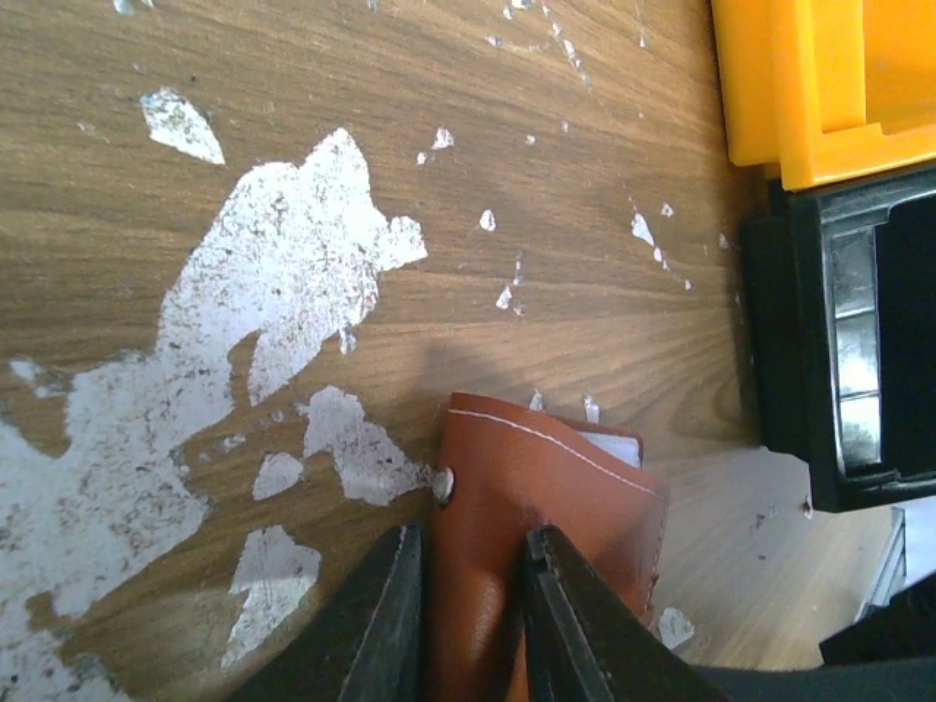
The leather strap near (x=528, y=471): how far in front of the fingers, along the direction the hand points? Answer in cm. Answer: 0.6 cm ahead.
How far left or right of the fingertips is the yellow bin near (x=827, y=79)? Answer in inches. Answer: Something like 4.2 in to the right.
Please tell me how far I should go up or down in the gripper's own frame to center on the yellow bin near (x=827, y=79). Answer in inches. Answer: It's 2.9 in up in the gripper's frame.
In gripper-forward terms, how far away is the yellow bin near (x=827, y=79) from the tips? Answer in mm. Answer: 119 mm from the fingertips.
